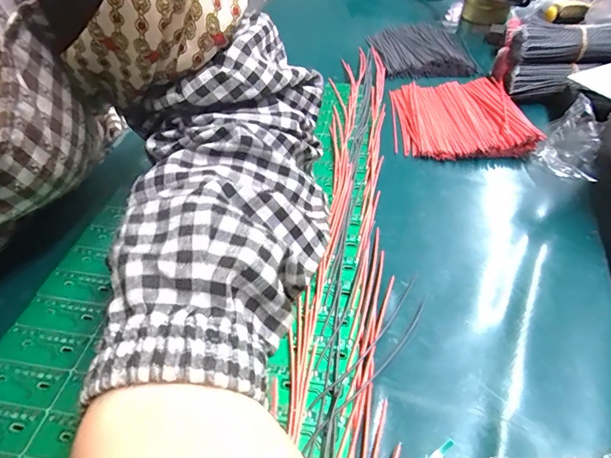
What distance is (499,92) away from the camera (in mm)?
389

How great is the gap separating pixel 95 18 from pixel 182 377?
0.16 m

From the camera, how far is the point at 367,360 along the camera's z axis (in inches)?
8.20

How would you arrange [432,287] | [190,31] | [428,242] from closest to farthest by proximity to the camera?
[190,31], [432,287], [428,242]

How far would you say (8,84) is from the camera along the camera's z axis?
185 millimetres

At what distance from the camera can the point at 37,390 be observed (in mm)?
202

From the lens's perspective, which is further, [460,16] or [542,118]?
[460,16]

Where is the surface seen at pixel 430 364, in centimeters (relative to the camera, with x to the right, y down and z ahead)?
(6.7, 7.2, 21.5)

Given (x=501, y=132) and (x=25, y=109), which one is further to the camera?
(x=501, y=132)

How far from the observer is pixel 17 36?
0.617 ft

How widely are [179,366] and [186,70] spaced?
0.530 feet

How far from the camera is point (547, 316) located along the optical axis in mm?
228

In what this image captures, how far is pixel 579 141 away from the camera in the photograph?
0.33 metres

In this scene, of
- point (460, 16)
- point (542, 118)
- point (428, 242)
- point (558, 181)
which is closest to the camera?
point (428, 242)

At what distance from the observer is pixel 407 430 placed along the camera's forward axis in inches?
7.45

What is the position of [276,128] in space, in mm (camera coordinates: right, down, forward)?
(-17, -60, 240)

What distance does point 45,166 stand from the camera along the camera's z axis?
21.8 cm

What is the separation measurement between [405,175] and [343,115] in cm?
9.3

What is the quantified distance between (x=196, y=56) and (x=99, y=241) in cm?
14.0

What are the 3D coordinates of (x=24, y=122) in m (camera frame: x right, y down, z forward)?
(-0.136, -0.051, 0.197)

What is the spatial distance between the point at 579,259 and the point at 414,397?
0.15m

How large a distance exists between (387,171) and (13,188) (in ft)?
0.82

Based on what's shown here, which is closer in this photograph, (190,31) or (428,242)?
(190,31)
